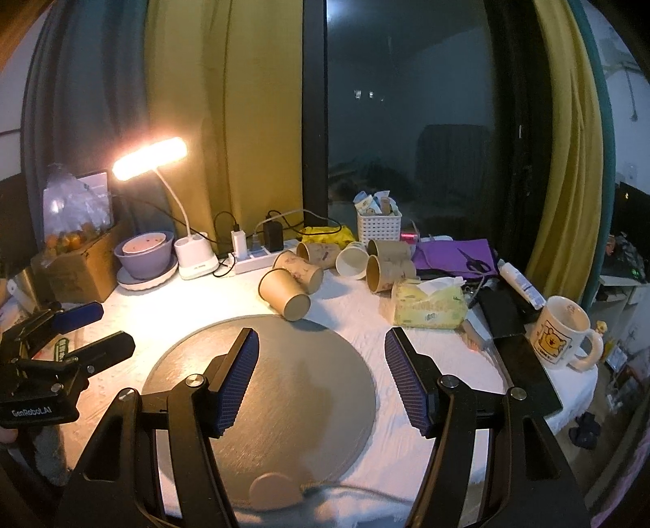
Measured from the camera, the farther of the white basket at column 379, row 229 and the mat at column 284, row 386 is the white basket.
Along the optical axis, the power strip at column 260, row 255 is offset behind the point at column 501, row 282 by 16.6 centimetres.
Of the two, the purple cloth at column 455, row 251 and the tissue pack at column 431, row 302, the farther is the purple cloth.
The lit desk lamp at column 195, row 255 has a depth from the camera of 55.6 centimetres.
